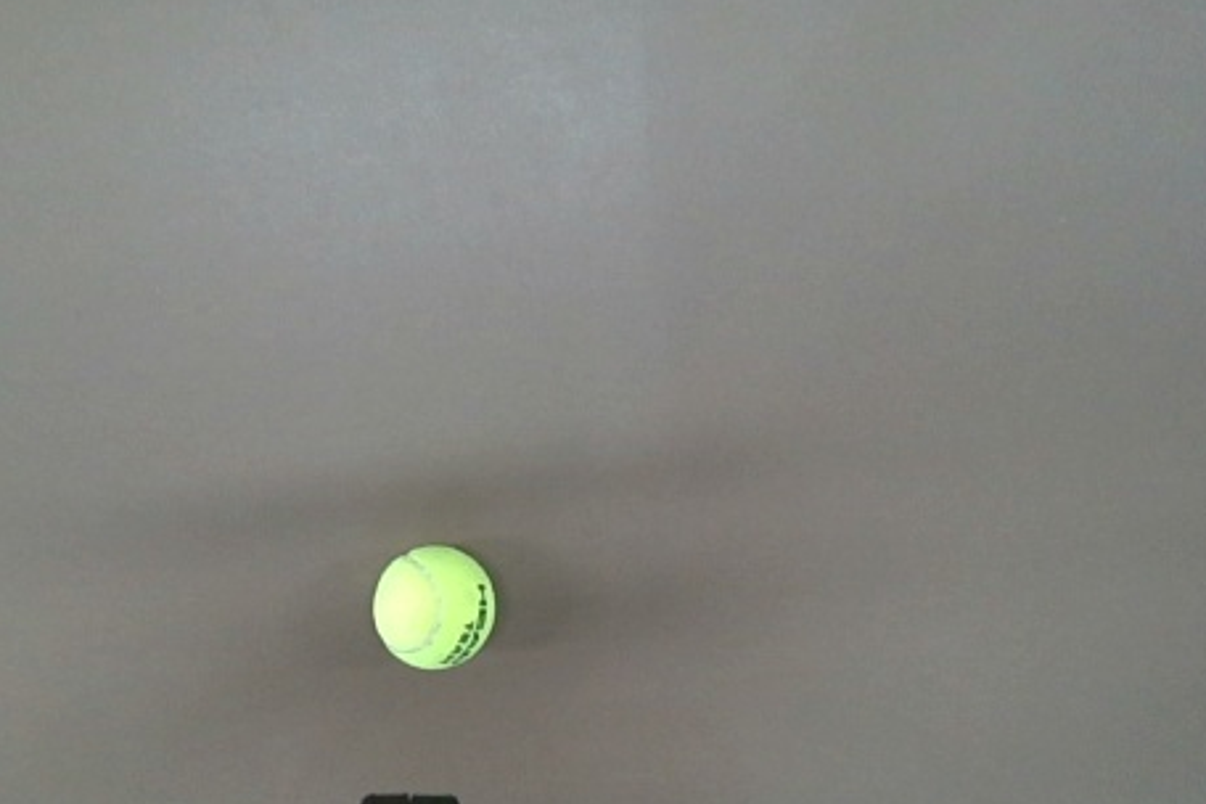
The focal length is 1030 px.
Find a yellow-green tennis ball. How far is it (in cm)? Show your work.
Pixel: (437, 606)
Edge pixels: (433, 546), (433, 667)
Apparent span = 667 - 546 = 121 px
Physical span: about 6.4 cm
Distance = focal length * physical span / apparent span = 1030 * 6.4 / 121 = 54.5 cm
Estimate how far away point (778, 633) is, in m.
0.579
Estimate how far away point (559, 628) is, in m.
0.581
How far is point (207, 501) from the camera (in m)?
0.567
